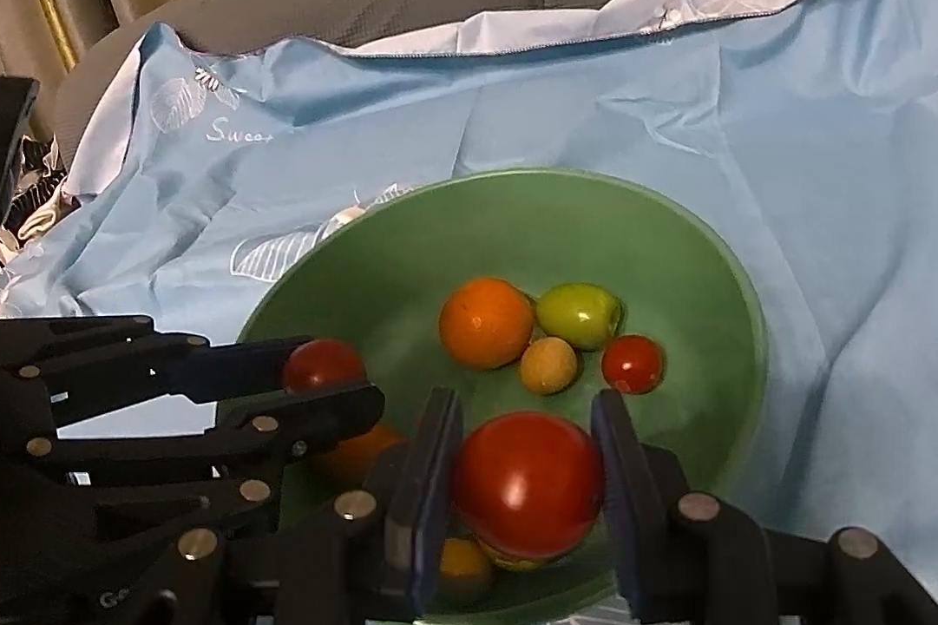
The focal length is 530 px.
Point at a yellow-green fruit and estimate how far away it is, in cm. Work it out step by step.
Location: (550, 364)
Opposite edges: (520, 379), (574, 352)
Size in pixels = sqrt((574 - 520)^2 + (379 - 352)^2) = 60 px
True size: about 2.8 cm
Distance from the camera = focal length * true size / size in pixels = 530 * 2.8 / 60 = 24.7 cm
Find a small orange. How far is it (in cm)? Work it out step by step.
Location: (487, 317)
Opposite edges: (465, 365), (506, 282)
Size in pixels = sqrt((506 - 465)^2 + (365 - 282)^2) = 93 px
True size: about 4.4 cm
Distance from the camera = focal length * true size / size in pixels = 530 * 4.4 / 93 = 25.1 cm
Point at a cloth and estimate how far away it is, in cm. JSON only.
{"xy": [921, 164], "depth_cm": 32.5}
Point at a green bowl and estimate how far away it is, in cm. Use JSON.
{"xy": [377, 286], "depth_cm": 26.4}
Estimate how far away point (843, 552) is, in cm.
6.3
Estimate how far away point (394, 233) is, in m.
0.26
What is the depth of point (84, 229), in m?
0.46
